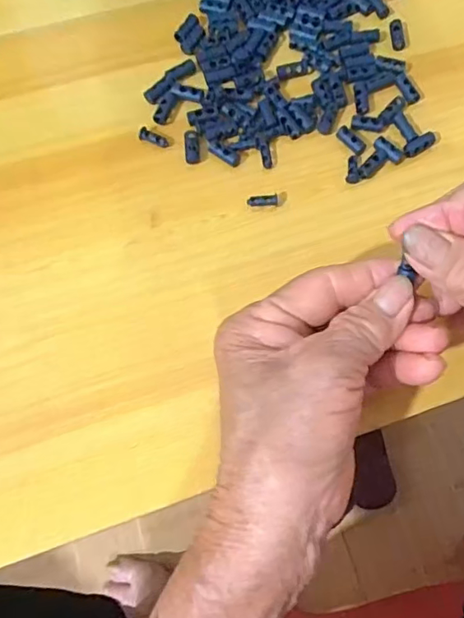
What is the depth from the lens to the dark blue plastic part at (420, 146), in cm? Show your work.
Opposite edges: (404, 153), (436, 135)
Actual size across the line of sight ≈ 2.1 cm
Apparent size = √((436 − 404)² + (153 − 135)²) = 37 px
Focal length ≈ 530 px
Depth = focal length × actual size ÷ apparent size = 530 × 2.1 ÷ 37 = 30.1 cm
